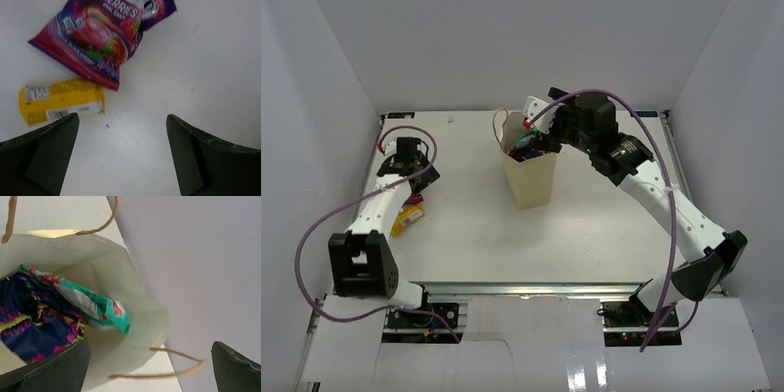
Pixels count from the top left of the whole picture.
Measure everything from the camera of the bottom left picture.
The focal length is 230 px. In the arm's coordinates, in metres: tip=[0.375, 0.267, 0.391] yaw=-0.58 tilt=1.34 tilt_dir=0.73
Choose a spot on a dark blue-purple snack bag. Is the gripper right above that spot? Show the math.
Dark blue-purple snack bag: at (24, 329)
Going straight down, the gripper lands at: (2, 376)
Offset right in the picture ≈ -0.033 m (as if seen from straight overhead; perspective puts the point's pixel right of the landing spot)
Offset up in the picture ≈ 0.037 m
Picture right, in the arm's axes = (cos(yaw), sin(yaw)) = (cos(-0.58), sin(-0.58)) = (0.836, -0.548)
Picture up, in the arm's axes = (-sin(yaw), cos(yaw)) = (0.548, 0.836)
Move = offset right × picture right + offset up × picture up = -0.033 × (0.836, -0.548) + 0.037 × (0.548, 0.836) = (-0.007, 0.049) m
Goal = tip + move = (0.375, 0.267) + (-0.007, 0.049) = (0.368, 0.316) m
Distance to move = √((-0.007)² + 0.049²) = 0.049 m
Lined up (within 0.02 m)? 0.049 ≥ 0.02, so no
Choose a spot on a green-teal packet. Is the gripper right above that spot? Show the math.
Green-teal packet: at (93, 305)
Going straight down, the gripper lands at: (2, 376)
Offset right in the picture ≈ 0.045 m
Offset up in the picture ≈ 0.089 m
Picture right, in the arm's axes = (cos(yaw), sin(yaw)) = (cos(-0.58), sin(-0.58)) = (0.836, -0.548)
Picture up, in the arm's axes = (-sin(yaw), cos(yaw)) = (0.548, 0.836)
Move = offset right × picture right + offset up × picture up = 0.045 × (0.836, -0.548) + 0.089 × (0.548, 0.836) = (0.086, 0.050) m
Goal = tip + move = (0.375, 0.267) + (0.086, 0.050) = (0.461, 0.317) m
Distance to move = √(0.086² + 0.050²) = 0.099 m
Lined up (within 0.02 m)? 0.099 ≥ 0.02, so no
